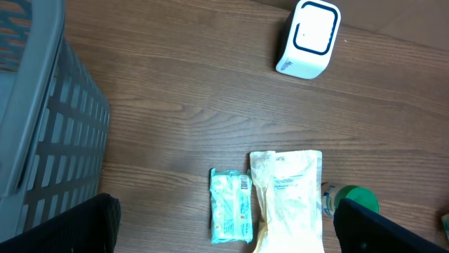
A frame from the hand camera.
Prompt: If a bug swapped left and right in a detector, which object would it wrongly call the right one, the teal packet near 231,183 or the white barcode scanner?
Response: the teal packet

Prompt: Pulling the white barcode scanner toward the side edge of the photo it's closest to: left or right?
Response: right

